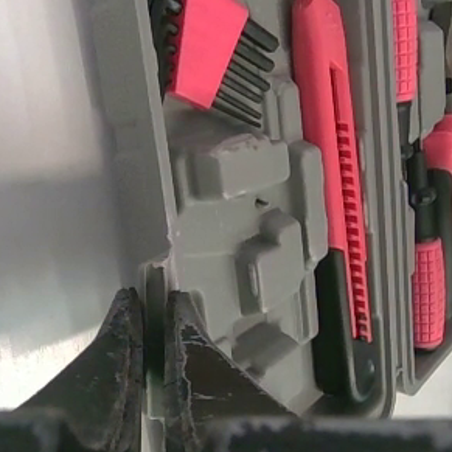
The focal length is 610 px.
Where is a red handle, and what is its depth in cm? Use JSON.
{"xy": [427, 278], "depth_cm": 27.4}
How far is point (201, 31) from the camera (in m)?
0.17
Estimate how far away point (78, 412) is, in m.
0.08
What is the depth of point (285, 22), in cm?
20.6
